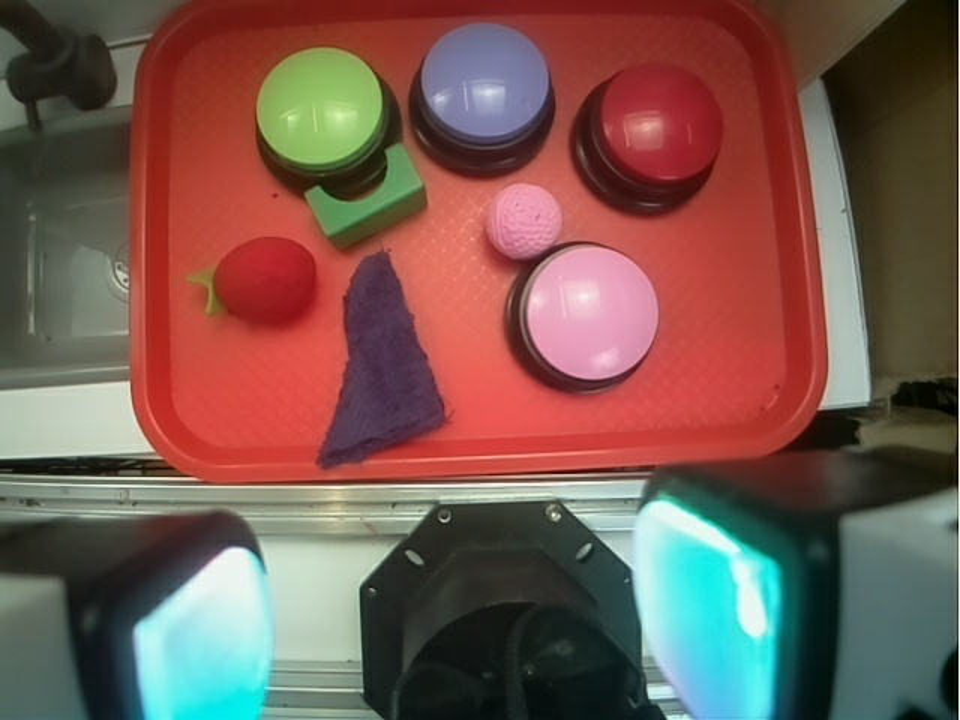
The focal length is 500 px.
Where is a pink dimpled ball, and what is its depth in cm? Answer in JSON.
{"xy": [525, 218], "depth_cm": 26.1}
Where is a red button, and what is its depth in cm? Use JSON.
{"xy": [662, 120], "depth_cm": 26.5}
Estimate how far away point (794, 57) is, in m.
0.28
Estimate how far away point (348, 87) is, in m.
0.26
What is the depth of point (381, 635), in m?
0.26
